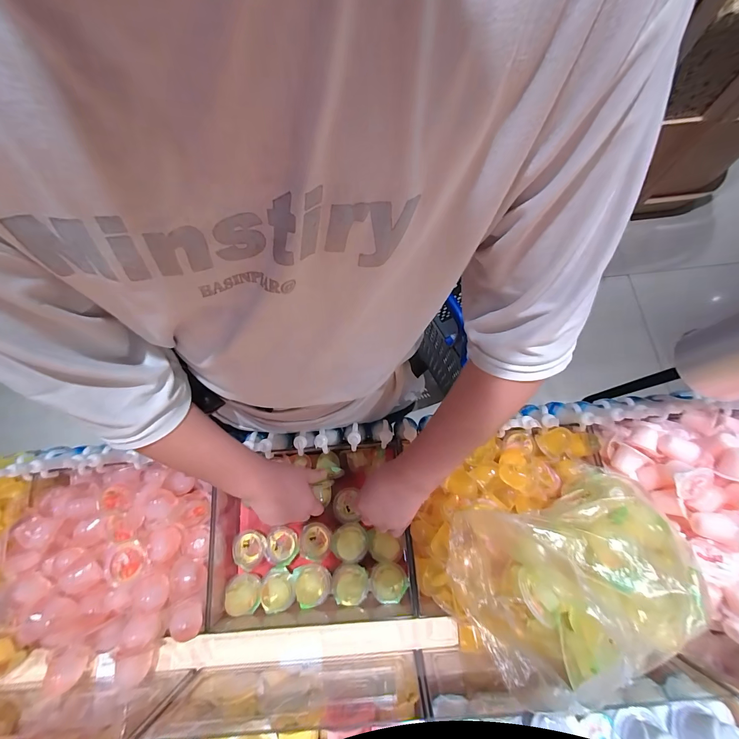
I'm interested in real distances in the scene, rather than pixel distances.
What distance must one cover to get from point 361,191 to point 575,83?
12.2 cm

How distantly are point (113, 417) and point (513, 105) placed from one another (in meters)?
0.395

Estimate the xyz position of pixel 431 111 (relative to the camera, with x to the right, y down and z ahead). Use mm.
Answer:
(32, -131, 165)

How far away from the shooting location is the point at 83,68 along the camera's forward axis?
0.130 m

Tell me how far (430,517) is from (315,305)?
406mm

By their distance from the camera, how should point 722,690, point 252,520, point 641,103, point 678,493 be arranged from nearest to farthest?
point 641,103
point 722,690
point 678,493
point 252,520

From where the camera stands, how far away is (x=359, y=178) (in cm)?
18.1

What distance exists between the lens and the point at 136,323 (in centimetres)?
27.1

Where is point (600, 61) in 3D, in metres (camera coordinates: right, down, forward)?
(0.115, -0.153, 0.162)

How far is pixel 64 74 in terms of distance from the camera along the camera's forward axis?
0.427 feet

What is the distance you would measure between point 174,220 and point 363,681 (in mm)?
525

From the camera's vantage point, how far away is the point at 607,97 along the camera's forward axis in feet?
0.575

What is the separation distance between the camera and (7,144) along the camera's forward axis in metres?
0.142

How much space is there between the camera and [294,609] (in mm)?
521

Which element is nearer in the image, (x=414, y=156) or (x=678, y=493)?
(x=414, y=156)

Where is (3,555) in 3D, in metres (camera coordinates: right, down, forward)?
(-0.525, 0.266, 0.467)

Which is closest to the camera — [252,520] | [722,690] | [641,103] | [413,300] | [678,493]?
[641,103]

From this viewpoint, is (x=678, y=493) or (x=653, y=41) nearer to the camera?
(x=653, y=41)

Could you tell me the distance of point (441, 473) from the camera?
0.395m

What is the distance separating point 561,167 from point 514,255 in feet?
0.226

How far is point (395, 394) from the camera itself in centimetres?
50.6

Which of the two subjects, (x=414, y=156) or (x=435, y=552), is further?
(x=435, y=552)

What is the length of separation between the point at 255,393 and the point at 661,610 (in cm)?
45.1
